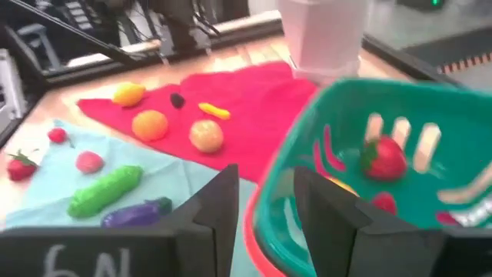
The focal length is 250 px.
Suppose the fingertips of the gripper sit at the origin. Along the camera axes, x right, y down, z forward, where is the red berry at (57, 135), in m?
-0.325, -0.023, 0.303
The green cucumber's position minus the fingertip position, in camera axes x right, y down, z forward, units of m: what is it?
-0.187, 0.052, 0.184
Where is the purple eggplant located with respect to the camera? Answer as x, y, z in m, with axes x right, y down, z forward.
-0.108, 0.082, 0.261
